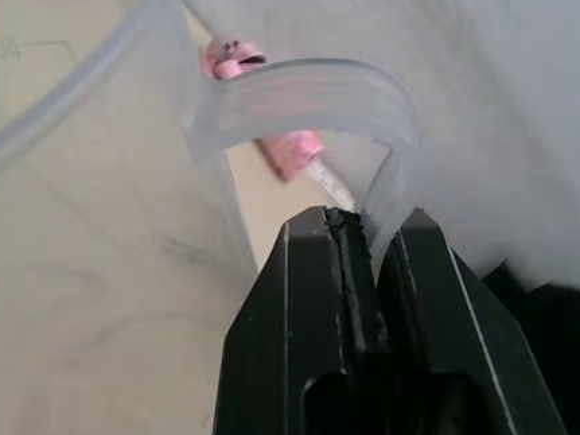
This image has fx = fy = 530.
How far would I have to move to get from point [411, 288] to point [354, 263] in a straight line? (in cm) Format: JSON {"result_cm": 0.9}
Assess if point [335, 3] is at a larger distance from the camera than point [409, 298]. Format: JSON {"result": true}
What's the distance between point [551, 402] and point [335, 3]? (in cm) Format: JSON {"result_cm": 69.6}
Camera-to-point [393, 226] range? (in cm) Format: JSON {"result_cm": 7.3}
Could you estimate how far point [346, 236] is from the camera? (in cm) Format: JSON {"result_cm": 7.5}
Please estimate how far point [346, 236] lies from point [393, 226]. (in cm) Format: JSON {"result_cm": 0.7}
